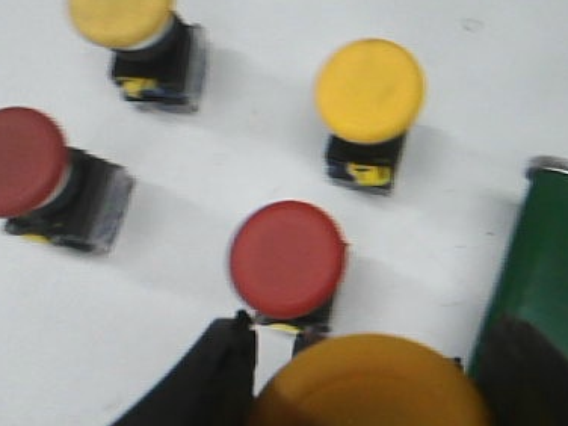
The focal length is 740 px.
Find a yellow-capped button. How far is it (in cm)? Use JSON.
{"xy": [372, 82], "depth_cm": 25.2}
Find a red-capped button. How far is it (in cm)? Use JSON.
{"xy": [12, 154], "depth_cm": 24.8}
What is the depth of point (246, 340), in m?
0.12
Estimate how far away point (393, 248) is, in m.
0.31
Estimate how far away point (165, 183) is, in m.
0.32
